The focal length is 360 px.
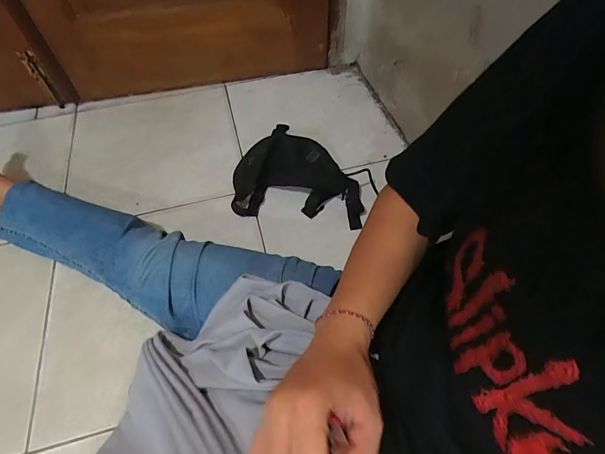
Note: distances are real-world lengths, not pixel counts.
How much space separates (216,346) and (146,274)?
0.182 m

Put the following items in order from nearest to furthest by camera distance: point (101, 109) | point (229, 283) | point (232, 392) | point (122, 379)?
point (232, 392)
point (229, 283)
point (122, 379)
point (101, 109)

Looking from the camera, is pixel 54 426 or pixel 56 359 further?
pixel 56 359

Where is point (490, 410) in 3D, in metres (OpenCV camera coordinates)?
(0.133, 0.130, 0.252)

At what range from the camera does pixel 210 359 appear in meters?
0.415

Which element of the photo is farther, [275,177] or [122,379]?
[275,177]

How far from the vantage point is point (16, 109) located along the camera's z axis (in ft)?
3.379

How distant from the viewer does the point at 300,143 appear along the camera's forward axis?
2.306 feet

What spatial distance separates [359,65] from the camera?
104.6 cm

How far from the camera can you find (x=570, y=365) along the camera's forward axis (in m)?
0.221

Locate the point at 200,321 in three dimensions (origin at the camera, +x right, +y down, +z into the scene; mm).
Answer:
(-140, 129, 487)

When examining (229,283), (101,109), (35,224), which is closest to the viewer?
(229,283)

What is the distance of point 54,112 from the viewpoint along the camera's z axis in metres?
1.002

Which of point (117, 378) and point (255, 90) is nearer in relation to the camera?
point (117, 378)

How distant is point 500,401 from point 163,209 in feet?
2.290

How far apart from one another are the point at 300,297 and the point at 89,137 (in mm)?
873

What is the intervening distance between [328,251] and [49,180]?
0.731 m

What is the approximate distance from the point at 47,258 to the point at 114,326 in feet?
0.674

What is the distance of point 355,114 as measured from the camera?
2.997 ft

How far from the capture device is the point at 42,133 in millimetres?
952

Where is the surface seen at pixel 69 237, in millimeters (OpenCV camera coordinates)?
(-411, 18, 629)

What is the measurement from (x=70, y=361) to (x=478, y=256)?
25.42 inches

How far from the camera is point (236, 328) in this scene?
1.377ft
